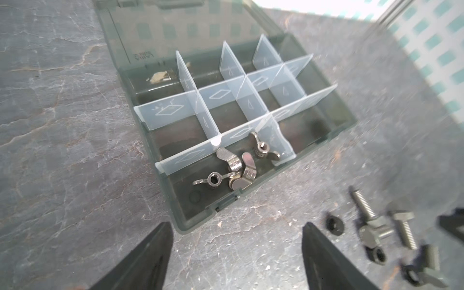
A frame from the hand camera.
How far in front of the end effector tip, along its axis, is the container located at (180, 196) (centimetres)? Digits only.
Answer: 9.1
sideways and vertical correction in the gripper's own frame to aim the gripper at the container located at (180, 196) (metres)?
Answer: 0.066 to the left and 0.061 down
